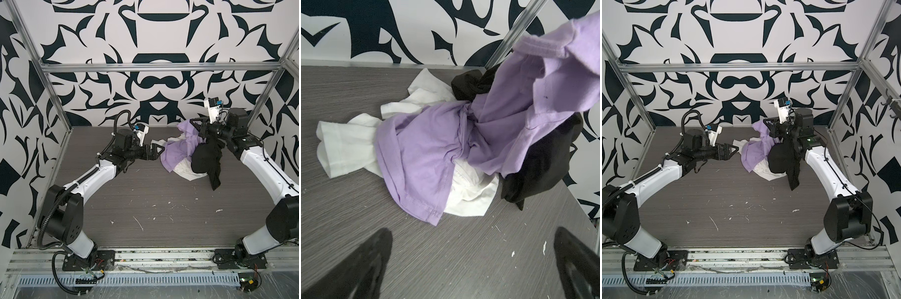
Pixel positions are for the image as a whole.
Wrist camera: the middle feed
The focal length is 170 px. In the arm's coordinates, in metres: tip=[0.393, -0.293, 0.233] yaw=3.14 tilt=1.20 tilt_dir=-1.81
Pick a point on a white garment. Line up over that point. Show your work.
White garment: at (346, 148)
Going straight down, the gripper lands at: (388, 268)
Gap right in the image ~ -0.105 m
Gap up in the image ~ 0.137 m
Image right, in the arm's axes = (cos(yaw), sin(yaw)) = (cos(3.14), sin(3.14)) = (-1.000, 0.002)
Image up, in the arm's axes = (-sin(yaw), cos(yaw)) = (-0.002, -1.000)
Move = gap right * image right + gap up * image up = -0.105 * (-1.000, 0.002) + 0.137 * (-0.002, -1.000) = (0.105, -0.137) m
Goal = tip + move = (0.393, -0.293) + (0.105, -0.137) = (0.498, -0.430) m
Distance to move = sqrt(0.105**2 + (-0.137)**2) = 0.173 m
Lined up to begin with (within 0.02 m)? 0.173 >= 0.02, so no
